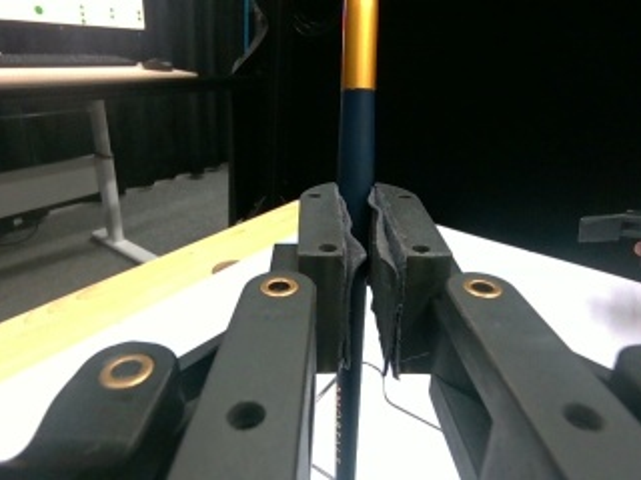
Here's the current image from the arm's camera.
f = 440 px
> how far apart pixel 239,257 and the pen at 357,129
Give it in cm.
~42.6 centimetres
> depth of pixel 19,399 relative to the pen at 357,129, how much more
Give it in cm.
~17.4 centimetres
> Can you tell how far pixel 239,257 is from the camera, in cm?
~52.1 centimetres
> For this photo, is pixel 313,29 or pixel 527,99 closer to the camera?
Pixel 527,99
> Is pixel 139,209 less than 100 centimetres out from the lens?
No
